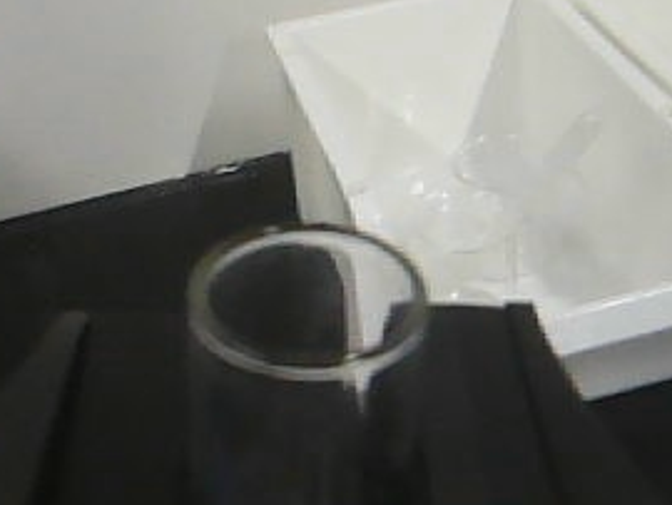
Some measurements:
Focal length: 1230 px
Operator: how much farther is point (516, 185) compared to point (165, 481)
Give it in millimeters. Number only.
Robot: 564
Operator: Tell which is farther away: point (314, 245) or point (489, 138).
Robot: point (489, 138)
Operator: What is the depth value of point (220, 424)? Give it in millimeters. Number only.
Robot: 94
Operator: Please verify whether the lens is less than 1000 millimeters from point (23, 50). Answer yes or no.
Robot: Yes
